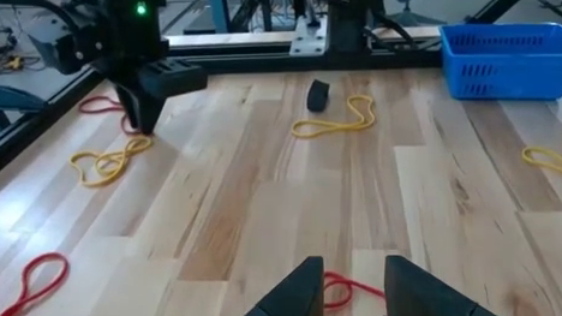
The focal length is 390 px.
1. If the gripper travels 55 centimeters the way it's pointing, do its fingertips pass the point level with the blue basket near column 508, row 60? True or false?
True
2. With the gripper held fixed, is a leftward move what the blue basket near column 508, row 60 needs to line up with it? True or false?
True
